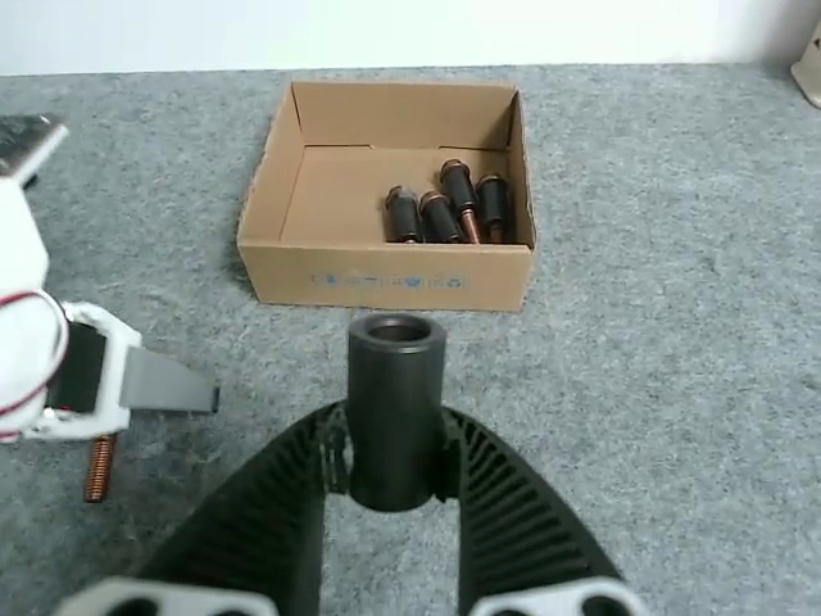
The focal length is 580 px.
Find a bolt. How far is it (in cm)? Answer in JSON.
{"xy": [96, 469], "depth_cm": 26.7}
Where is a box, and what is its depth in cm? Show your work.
Position in the image: (385, 280)
Endpoints: (248, 191), (531, 199)
Span in the image = √((531 − 248)² + (199 − 191)²) = 283 px
Physical span ≈ 15.7 cm
Depth = focal length × physical span / span in the image = 580 × 15.7 / 283 = 32.2 cm
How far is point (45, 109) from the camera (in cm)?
45.6
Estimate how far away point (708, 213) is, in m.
0.376
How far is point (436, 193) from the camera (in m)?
0.363
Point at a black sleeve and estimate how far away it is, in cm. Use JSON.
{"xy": [395, 398], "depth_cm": 9.8}
